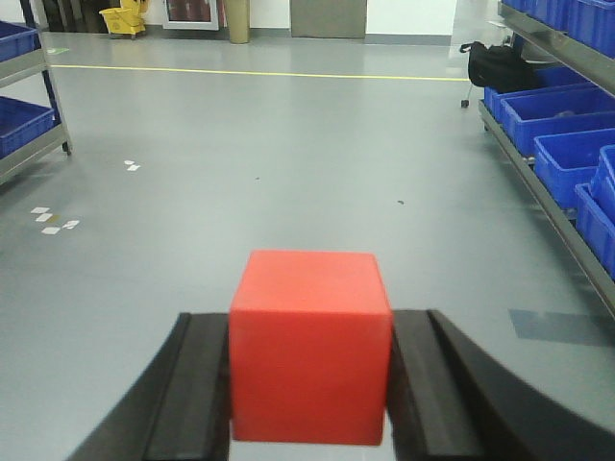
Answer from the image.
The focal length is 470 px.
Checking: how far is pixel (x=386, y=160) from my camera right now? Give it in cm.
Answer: About 246.4 centimetres.
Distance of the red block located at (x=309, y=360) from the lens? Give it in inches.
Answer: About 4.1 inches.
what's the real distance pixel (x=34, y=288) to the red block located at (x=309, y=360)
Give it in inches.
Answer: About 72.5 inches.
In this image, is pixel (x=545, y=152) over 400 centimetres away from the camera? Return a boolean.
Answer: False
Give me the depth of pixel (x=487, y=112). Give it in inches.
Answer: About 96.4 inches.
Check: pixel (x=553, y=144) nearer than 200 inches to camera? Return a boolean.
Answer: True
